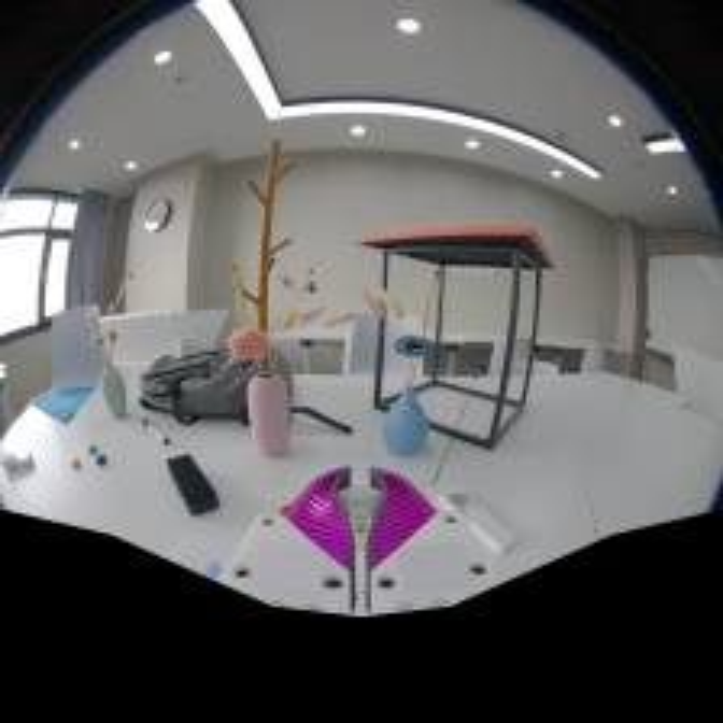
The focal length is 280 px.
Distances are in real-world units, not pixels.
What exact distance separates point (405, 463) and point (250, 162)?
331.1cm

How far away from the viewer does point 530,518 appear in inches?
12.60

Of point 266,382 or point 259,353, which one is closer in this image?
point 259,353

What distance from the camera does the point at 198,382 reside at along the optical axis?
603 millimetres

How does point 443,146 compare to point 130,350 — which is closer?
point 130,350

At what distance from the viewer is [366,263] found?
8.756ft

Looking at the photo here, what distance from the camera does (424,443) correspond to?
583mm

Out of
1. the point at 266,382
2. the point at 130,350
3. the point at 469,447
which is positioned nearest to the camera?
the point at 266,382

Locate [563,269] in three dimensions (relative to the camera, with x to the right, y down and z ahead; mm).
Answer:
(2438, -1103, 2636)

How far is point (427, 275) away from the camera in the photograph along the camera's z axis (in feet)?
8.831

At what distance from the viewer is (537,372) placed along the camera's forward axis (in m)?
1.174

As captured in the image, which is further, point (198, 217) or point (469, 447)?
point (198, 217)

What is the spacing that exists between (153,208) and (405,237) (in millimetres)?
3064

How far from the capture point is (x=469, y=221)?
2555 millimetres

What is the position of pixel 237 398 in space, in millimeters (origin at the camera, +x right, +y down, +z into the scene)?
(-294, 90, 618)

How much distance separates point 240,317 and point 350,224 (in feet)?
4.875

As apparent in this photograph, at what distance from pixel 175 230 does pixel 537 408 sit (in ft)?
10.223

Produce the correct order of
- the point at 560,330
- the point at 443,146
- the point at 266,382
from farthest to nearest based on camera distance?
the point at 560,330, the point at 443,146, the point at 266,382

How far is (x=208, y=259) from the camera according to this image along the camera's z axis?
261.8 cm

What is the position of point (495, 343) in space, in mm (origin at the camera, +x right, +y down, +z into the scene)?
(1181, -149, 2307)

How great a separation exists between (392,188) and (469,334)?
167.4cm

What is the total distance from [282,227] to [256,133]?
109.2 centimetres

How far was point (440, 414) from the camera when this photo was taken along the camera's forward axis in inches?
28.69
